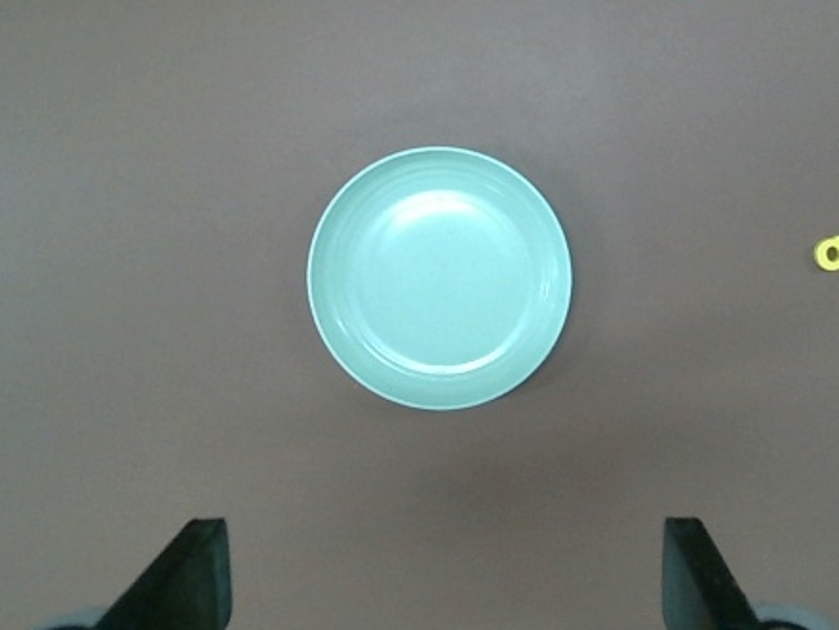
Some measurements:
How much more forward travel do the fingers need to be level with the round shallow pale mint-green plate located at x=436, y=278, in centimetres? Still 40.6 cm.
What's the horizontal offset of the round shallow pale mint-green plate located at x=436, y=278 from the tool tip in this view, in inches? Close to 1.4 in to the left.
